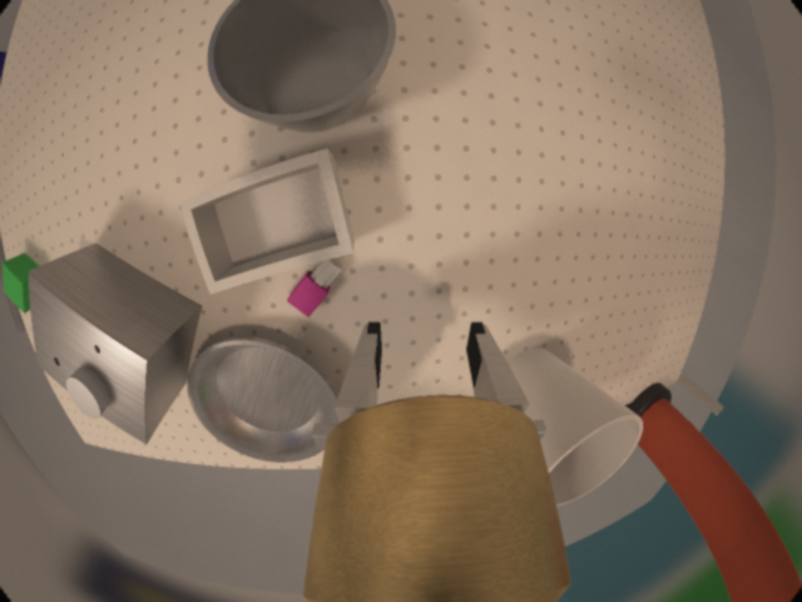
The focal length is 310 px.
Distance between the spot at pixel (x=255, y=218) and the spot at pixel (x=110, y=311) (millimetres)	103
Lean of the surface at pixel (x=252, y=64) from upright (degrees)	6
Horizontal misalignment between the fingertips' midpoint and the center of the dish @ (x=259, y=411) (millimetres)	127
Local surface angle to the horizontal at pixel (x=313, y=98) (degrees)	0
